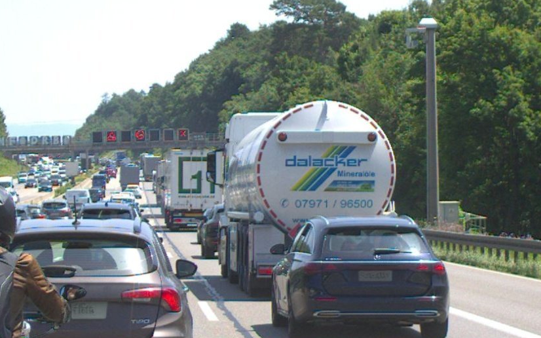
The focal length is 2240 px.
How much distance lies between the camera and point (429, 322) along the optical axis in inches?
1044

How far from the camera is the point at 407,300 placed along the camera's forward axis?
25544 mm

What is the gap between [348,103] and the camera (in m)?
37.9

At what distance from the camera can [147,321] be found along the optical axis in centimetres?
1600

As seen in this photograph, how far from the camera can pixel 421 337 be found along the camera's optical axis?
2727 cm

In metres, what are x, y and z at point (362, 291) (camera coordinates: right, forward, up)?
(1.04, 25.51, -1.39)

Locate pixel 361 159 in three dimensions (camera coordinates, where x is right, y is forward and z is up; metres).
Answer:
(1.53, 37.72, 0.16)

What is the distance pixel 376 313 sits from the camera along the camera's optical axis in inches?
1004

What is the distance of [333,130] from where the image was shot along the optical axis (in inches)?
1484

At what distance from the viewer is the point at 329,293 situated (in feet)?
83.6

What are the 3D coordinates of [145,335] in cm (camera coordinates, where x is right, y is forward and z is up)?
(-89, 1601, -118)

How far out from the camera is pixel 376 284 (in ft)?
83.9
